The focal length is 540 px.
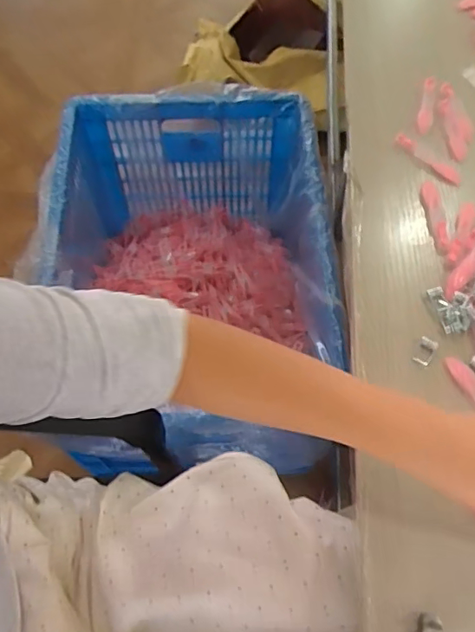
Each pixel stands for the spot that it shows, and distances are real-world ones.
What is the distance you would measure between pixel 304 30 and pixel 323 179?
0.815 metres

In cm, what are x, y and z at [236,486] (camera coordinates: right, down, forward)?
(-0.1, 15.7, 48.6)

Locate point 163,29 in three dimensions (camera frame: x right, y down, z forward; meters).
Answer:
(-0.226, -0.873, 1.702)

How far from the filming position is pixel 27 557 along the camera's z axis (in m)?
0.454

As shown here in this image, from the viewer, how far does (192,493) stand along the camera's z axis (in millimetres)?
500

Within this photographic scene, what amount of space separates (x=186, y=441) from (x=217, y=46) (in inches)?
49.07

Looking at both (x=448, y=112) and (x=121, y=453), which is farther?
(x=121, y=453)

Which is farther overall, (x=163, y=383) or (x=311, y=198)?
(x=311, y=198)

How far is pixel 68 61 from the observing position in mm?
1724

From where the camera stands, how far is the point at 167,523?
0.478 metres

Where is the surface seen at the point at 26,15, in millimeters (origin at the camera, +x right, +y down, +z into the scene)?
(-615, -877, 1636)

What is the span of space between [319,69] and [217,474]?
1398 millimetres

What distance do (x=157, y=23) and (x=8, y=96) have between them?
516 mm

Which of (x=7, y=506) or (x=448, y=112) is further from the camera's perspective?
(x=448, y=112)

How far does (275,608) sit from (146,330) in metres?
0.234

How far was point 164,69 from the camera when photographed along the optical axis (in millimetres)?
1776

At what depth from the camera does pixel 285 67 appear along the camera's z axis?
4.970 ft

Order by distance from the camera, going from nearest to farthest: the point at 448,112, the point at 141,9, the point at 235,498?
the point at 235,498, the point at 448,112, the point at 141,9

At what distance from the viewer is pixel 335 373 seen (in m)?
0.348

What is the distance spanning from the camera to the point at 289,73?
151.5cm

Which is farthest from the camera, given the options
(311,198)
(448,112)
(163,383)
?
(311,198)

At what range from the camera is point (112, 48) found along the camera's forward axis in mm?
1731

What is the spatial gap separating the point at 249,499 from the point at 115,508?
14.0cm
